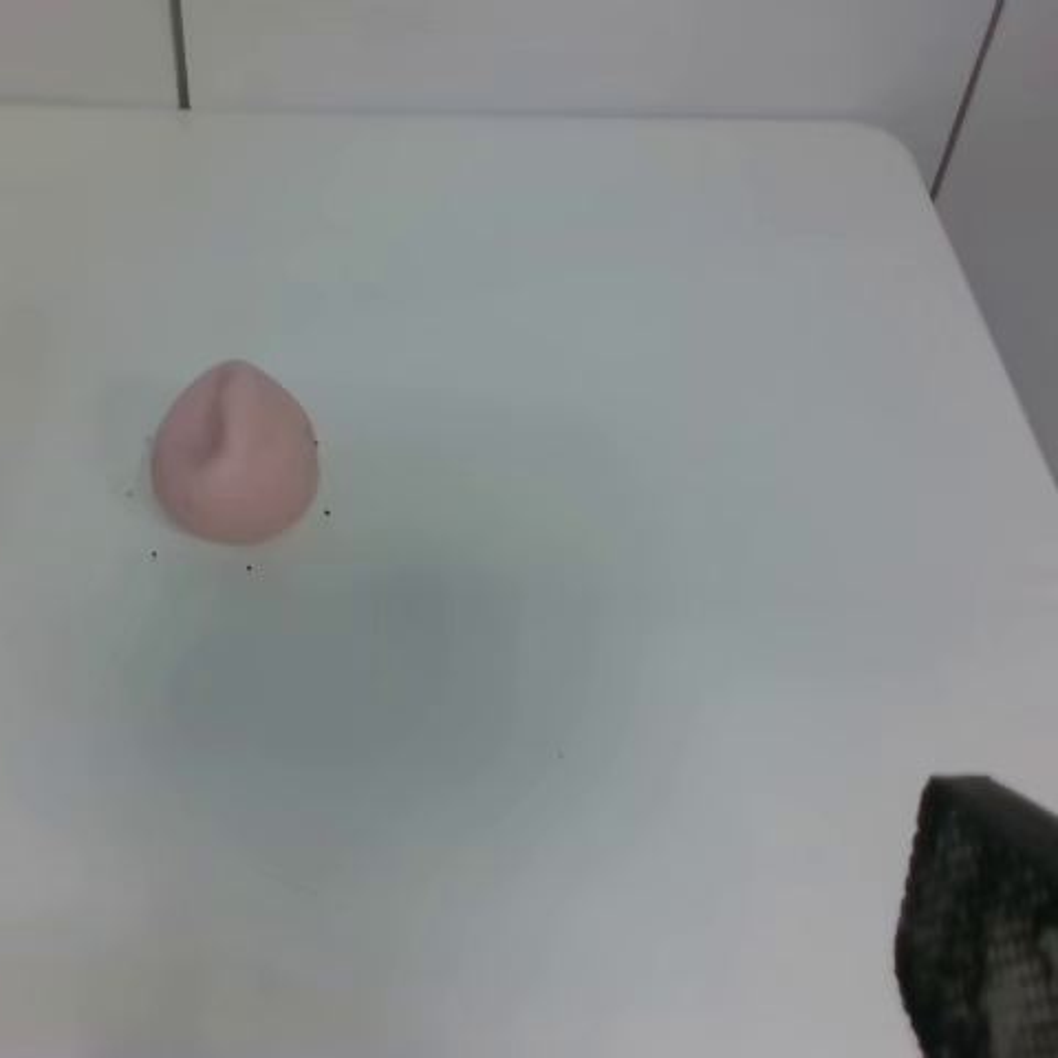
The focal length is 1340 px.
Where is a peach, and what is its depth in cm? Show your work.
Location: (236, 452)
Endpoints: (174, 522), (296, 401)
Size in the image = sqrt((296 - 174)^2 + (522 - 401)^2) = 172 px
Physical size: about 6.3 cm
Depth = focal length * physical size / size in the image = 1340 * 6.3 / 172 = 49.1 cm
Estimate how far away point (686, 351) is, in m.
0.561
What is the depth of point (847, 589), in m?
0.478
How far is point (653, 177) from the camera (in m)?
0.645
